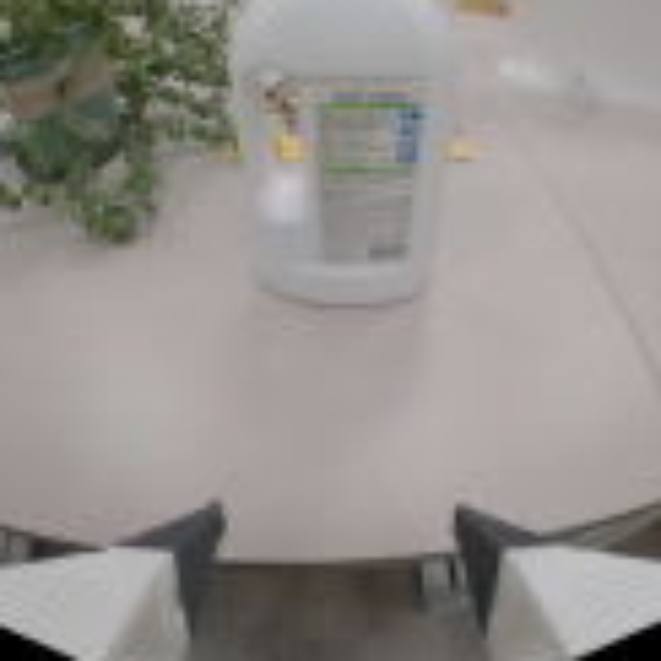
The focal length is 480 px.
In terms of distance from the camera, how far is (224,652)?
0.769 m

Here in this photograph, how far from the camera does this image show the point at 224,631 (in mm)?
801

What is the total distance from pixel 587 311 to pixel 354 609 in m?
0.784

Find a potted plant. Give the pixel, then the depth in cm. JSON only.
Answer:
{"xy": [46, 94], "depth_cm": 37.1}

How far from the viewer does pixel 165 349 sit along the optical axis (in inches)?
12.24

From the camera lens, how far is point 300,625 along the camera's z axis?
81.3cm

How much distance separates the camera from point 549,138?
0.502 m

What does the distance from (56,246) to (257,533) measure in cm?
32.1

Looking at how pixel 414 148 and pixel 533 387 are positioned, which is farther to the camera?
pixel 533 387

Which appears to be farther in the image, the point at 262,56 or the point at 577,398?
the point at 577,398

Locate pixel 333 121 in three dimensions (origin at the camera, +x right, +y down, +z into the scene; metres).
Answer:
(0.002, -0.107, 0.228)

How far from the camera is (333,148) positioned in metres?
0.241

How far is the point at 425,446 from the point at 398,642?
30.26 inches

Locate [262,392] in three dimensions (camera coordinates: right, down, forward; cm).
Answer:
(-4.2, 3.9, 28.9)

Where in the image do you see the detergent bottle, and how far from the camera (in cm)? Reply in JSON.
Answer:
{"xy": [349, 121], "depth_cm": 22.8}

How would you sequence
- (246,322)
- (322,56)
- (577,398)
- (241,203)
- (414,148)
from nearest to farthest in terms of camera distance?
(322,56) → (414,148) → (577,398) → (246,322) → (241,203)

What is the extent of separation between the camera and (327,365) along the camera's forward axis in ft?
0.993

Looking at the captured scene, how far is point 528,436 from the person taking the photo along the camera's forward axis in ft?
0.871

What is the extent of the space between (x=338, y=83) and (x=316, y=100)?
15mm

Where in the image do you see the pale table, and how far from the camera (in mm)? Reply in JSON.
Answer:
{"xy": [614, 365], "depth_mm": 294}
